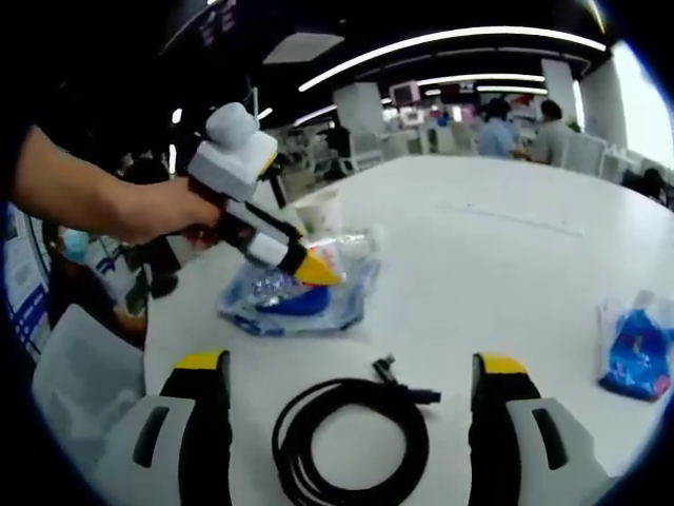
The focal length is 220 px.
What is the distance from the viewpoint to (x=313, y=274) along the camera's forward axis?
0.21 meters

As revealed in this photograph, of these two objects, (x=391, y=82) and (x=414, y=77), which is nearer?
(x=414, y=77)

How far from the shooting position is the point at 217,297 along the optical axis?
0.31 m

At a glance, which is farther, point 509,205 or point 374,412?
point 509,205

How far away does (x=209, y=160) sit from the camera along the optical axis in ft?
0.46

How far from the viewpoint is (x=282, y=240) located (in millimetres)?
190

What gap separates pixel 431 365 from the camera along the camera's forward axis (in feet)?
0.50

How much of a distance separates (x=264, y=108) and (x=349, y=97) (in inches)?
87.31

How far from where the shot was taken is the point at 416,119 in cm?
284.6

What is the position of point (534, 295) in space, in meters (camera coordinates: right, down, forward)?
(0.195, 0.041, 0.169)

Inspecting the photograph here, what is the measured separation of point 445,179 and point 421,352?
52.1cm

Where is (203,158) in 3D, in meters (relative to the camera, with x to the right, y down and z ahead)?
(-0.115, -0.078, 0.139)

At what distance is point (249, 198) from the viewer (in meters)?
0.22

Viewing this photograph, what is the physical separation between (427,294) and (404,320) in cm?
4.2

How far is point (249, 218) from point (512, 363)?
0.20m

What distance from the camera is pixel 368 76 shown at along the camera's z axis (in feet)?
14.23

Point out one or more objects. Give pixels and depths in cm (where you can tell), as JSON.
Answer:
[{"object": "packet", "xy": [300, 304], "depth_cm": 23.2}, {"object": "blue tissue pack", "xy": [632, 353]}, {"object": "bottle", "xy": [342, 246], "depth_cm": 25.9}, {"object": "coiled black cable", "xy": [353, 443]}]

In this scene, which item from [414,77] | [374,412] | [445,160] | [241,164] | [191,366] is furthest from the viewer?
[414,77]
